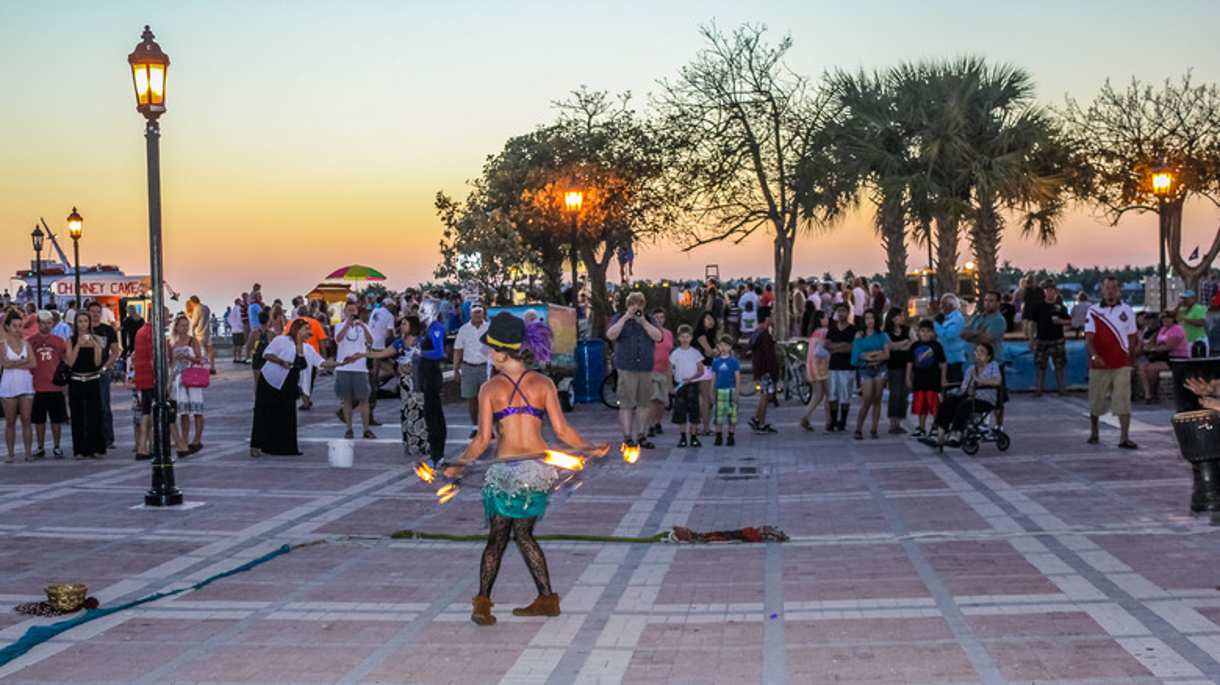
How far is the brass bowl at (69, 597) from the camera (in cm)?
786.3
